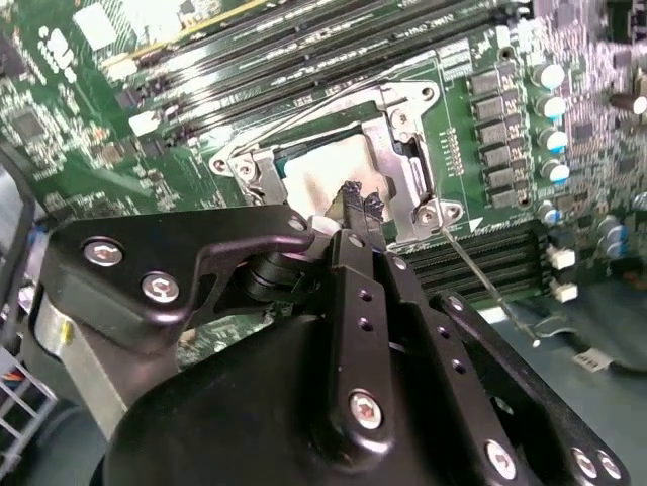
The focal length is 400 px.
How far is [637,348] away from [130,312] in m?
0.20

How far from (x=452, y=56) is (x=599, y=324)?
0.14 metres

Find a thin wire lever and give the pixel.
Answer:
[487, 285]

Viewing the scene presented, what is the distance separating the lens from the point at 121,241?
7.6cm

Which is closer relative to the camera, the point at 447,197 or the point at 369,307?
the point at 369,307

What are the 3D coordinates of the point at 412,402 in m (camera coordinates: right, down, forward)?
(0.018, 0.032, 0.078)

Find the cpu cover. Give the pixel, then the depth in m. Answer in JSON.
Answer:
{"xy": [403, 152], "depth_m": 0.171}

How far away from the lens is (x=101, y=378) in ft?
0.21

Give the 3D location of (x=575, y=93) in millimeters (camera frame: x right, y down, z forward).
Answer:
(101, -59, 159)

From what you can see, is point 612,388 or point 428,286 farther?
point 428,286

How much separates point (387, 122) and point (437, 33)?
0.118 ft

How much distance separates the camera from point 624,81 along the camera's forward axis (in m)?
0.15

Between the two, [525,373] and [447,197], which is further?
[447,197]

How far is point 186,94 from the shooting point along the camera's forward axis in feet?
0.53

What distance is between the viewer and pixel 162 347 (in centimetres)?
7.1

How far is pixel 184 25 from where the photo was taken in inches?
6.01

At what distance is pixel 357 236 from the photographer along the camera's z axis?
0.12m

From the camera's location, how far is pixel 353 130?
0.540 feet

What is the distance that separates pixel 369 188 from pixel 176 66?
92 mm
